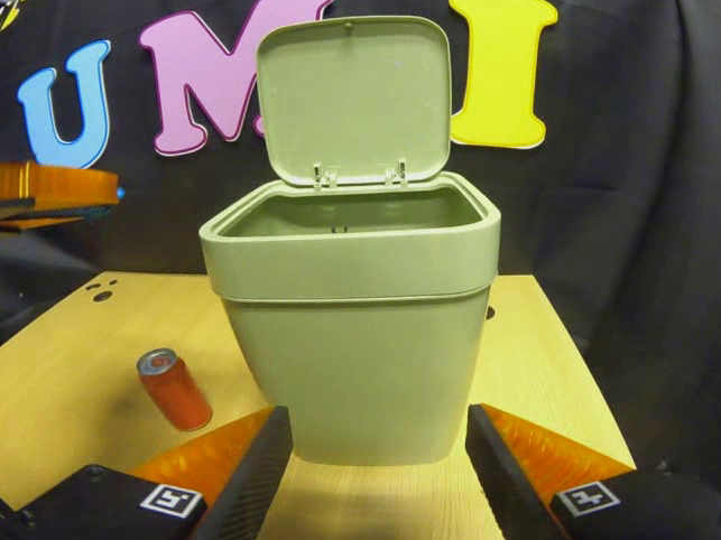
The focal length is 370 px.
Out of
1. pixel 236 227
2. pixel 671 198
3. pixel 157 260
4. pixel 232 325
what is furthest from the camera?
pixel 157 260

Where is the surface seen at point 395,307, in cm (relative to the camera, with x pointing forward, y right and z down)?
(22.5, 2.2, 2.7)

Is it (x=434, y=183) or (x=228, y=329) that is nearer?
(x=434, y=183)

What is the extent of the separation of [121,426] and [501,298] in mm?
667

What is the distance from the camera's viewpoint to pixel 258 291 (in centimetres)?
22.5

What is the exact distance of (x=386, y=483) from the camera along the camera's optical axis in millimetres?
310

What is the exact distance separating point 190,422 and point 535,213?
0.655 m

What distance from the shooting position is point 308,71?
0.309 metres

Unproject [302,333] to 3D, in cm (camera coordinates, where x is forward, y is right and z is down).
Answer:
(24.1, -4.0, 4.9)

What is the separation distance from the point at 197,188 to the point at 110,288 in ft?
1.449

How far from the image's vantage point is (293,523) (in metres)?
0.263

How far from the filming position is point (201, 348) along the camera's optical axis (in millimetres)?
554

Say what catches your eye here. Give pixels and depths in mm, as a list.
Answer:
- pale green bin [354, 306]: 226 mm
- orange pop can [173, 388]: 348 mm

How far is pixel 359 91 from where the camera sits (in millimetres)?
320

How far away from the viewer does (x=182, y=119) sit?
0.516 meters

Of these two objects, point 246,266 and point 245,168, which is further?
point 245,168

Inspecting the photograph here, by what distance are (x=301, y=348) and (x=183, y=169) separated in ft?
1.709

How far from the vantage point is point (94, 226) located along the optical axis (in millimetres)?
699
